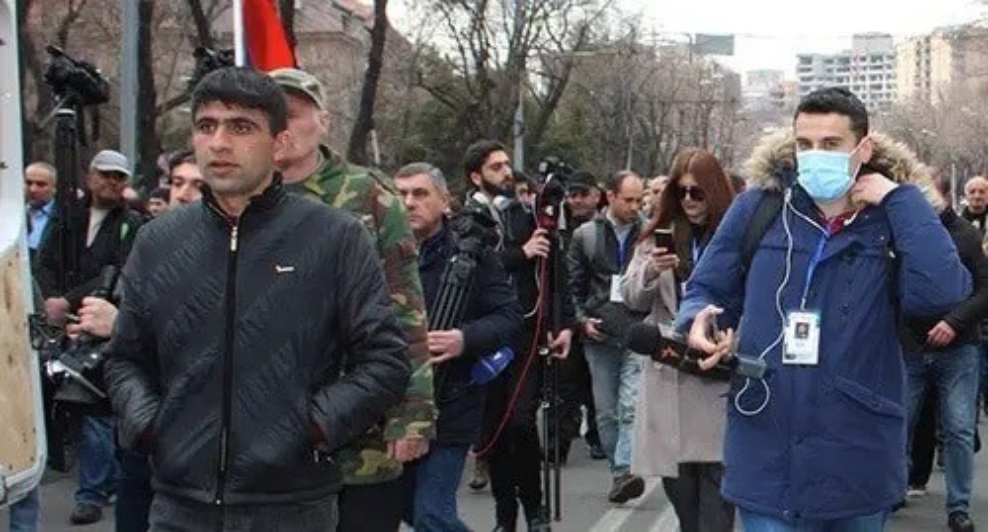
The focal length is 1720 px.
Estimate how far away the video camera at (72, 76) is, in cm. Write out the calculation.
Edge pixels: (46, 68), (108, 99)
True size ~ 28.6 cm
Apparent size = sqrt((108 - 46)**2 + (99 - 68)**2) = 69 px
Depth = focal length * true size / apparent size = 1720 * 28.6 / 69 = 712.9 cm
